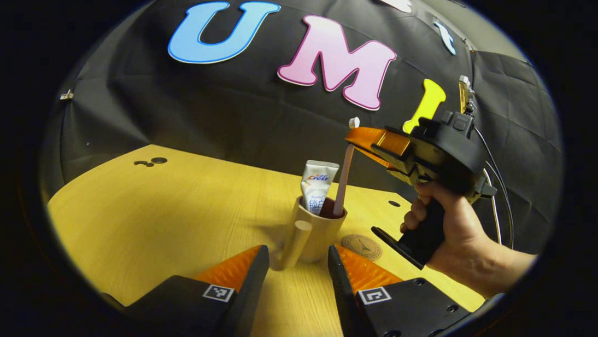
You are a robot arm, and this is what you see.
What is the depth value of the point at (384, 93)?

Roughly 50.0 cm from the viewpoint.

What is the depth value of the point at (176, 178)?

Roughly 35.7 cm from the viewpoint.

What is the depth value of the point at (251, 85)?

Roughly 43.6 cm from the viewpoint.

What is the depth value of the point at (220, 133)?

Roughly 51.2 cm from the viewpoint.

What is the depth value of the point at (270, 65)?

Roughly 41.2 cm from the viewpoint.

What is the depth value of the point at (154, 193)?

Roughly 27.0 cm from the viewpoint.

